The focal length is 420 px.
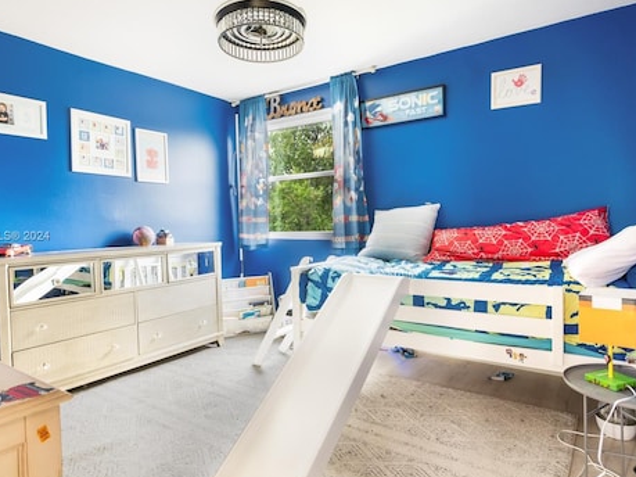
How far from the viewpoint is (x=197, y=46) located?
9.73ft

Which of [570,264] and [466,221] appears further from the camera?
[466,221]

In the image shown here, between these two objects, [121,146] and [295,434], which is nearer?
[295,434]

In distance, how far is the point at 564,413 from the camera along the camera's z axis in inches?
84.8

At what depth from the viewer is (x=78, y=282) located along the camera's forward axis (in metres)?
2.65

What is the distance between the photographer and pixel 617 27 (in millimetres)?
2630

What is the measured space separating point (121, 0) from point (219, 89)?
5.17 ft

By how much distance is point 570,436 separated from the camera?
1932mm

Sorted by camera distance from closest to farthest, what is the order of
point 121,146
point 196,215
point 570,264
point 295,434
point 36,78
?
point 295,434 → point 570,264 → point 36,78 → point 121,146 → point 196,215

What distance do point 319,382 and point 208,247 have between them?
1987 millimetres

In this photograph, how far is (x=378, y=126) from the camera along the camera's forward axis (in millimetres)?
3552

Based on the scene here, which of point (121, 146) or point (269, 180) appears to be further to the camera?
point (269, 180)

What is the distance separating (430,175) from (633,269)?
1699 mm

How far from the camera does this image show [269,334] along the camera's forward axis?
294 centimetres

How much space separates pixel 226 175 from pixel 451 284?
2888 mm

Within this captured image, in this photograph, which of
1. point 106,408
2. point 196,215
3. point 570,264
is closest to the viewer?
point 570,264

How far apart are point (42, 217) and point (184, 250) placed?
0.97 metres

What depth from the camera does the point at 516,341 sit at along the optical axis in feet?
6.30

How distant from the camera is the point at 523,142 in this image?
297 cm

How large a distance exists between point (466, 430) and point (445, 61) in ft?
8.50

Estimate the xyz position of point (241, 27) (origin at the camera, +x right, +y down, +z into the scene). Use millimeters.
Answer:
(-355, -985, 1944)

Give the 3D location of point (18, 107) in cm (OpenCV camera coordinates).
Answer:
(-197, -86, 274)

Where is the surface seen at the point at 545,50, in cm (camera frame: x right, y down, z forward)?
(155, -128, 285)
